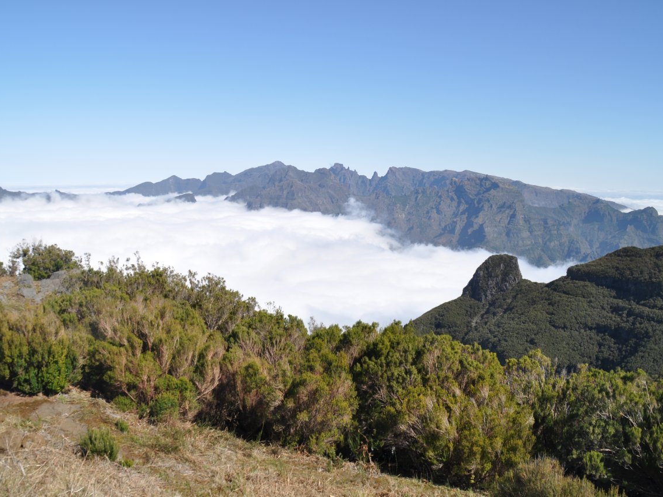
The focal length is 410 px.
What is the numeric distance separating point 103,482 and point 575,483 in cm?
712

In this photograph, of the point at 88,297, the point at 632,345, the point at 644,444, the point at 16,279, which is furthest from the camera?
the point at 632,345

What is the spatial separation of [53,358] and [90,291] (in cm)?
864

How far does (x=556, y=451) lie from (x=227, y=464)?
761cm

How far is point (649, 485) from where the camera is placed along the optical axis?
842cm

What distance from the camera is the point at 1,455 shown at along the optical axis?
5858 mm

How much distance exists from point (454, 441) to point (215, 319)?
12620 mm

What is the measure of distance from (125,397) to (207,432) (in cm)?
216

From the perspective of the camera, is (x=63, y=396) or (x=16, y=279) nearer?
(x=63, y=396)

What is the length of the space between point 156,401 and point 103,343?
2256 mm

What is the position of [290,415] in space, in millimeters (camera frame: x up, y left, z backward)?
(-3790, 921, -9262)

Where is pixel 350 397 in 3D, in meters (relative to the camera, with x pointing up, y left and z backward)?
(-3.63, -0.45, -10.01)

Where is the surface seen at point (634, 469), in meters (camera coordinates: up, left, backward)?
(-4.62, -6.33, -8.69)

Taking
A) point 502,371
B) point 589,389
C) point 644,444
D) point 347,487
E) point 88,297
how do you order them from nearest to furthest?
point 347,487 < point 644,444 < point 589,389 < point 502,371 < point 88,297

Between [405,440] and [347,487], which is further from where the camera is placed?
[405,440]

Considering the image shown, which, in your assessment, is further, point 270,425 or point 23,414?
point 270,425

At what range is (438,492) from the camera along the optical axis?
7.78 m

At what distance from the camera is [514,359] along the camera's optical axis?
46.2ft

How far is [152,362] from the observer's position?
9.63 metres

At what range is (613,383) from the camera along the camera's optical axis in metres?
11.1

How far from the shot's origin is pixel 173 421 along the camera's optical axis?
8.84 metres

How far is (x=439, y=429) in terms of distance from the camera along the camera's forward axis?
8655 mm

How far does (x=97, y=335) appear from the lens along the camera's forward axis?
13.5 m
